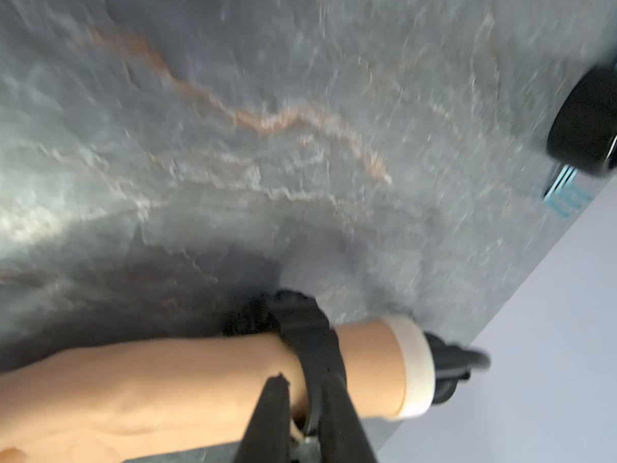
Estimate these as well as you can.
- closer to camera (the point at (122, 283) vs the point at (92, 386)): the point at (92, 386)
- the point at (407, 104) z-depth: 19.1 centimeters
- camera proximity the point at (599, 39) vs the point at (248, 302): the point at (248, 302)
- far object the point at (146, 121) vs the point at (382, 337): the point at (382, 337)
- line length the point at (92, 386) to the point at (407, 104): 18.8 centimeters
- Euclidean distance the point at (599, 39) to the point at (382, 337): 31.3 centimeters
- 3D distance between the point at (146, 121) and the point at (122, 283): 6.8 centimeters
